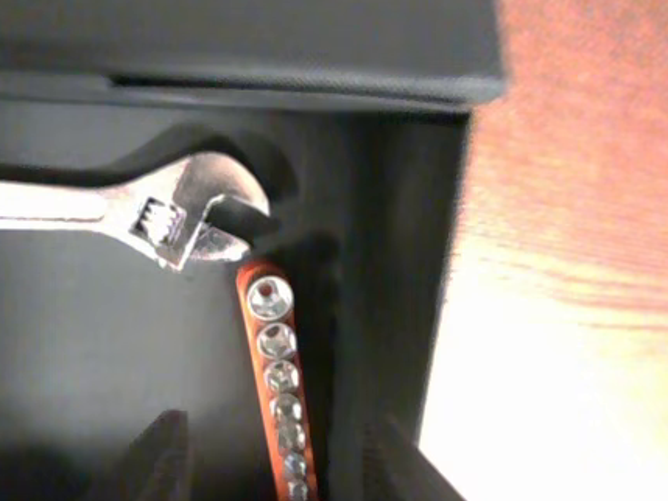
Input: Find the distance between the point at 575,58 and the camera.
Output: About 20.5cm.
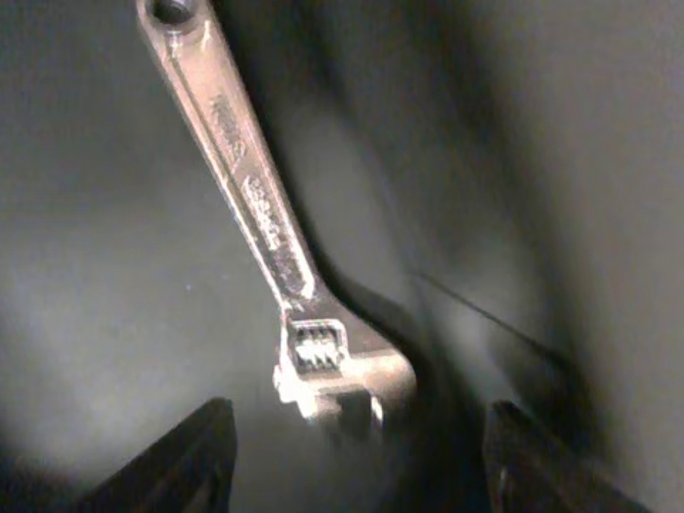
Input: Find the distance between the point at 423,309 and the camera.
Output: About 15.5cm.
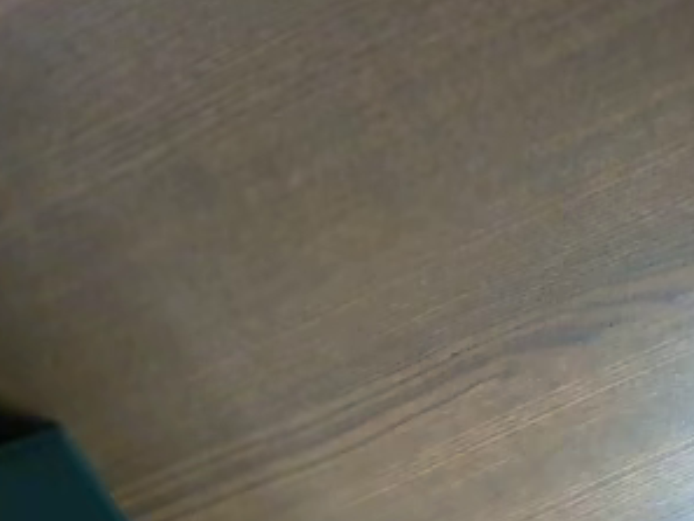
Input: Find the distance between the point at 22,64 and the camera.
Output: About 41.8cm.
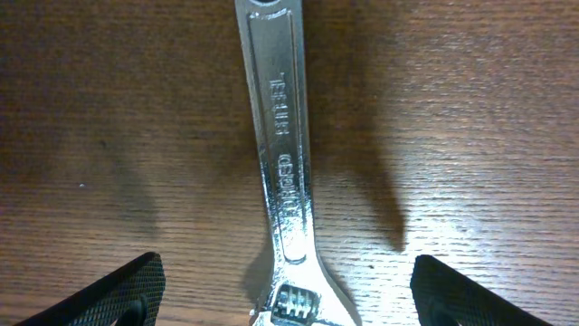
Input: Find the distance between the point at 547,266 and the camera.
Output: About 10.4cm.
